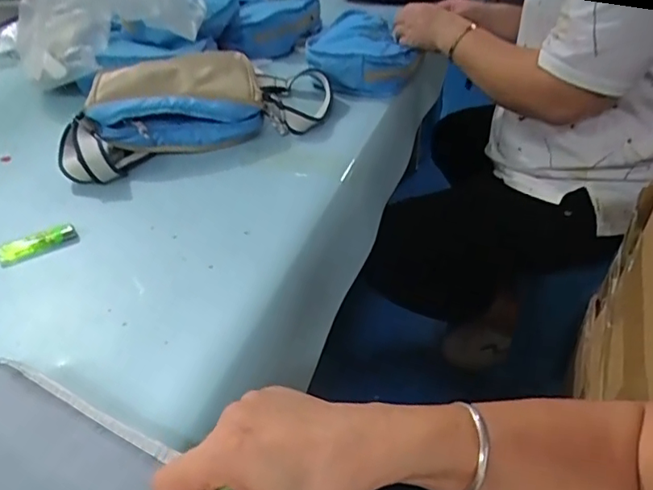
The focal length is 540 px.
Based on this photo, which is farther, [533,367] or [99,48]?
[533,367]

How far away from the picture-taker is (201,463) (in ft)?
0.890

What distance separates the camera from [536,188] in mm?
838

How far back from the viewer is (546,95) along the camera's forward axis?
0.655m

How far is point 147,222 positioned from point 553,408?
439mm

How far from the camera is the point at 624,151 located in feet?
2.514

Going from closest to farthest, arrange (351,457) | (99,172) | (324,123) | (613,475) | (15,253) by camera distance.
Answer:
(351,457) < (613,475) < (15,253) < (99,172) < (324,123)

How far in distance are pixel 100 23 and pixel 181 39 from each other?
0.148 m

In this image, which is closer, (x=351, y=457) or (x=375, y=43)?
(x=351, y=457)

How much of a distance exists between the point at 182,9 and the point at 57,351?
52.0 cm

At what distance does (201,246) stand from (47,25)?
0.456 meters

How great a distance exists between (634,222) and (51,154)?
2.481 ft

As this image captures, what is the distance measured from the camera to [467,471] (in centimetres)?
30.3

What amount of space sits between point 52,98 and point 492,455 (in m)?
0.803

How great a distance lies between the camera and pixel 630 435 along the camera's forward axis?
336 millimetres

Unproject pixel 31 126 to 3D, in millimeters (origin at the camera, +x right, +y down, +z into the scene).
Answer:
(-423, -171, 769)

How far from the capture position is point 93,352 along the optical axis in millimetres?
457

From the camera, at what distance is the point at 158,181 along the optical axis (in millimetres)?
640

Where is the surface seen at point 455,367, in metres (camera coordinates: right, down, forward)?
(0.283, 0.269, 1.179)

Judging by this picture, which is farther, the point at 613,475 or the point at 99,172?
the point at 99,172

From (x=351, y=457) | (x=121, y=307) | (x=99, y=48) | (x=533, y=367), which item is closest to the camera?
(x=351, y=457)

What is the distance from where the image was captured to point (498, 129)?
88.5 centimetres

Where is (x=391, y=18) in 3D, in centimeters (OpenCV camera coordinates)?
(9.2, -32.0, 76.0)
